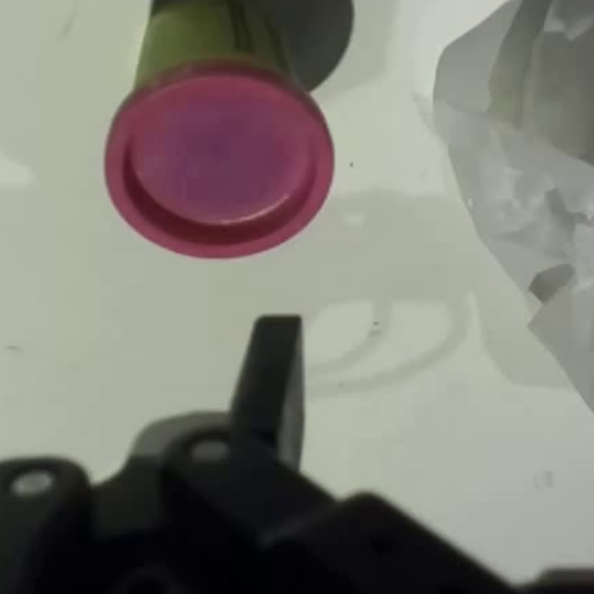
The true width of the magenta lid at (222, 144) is 5.0 centimeters.
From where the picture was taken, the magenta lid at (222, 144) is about 22.0 centimeters away.
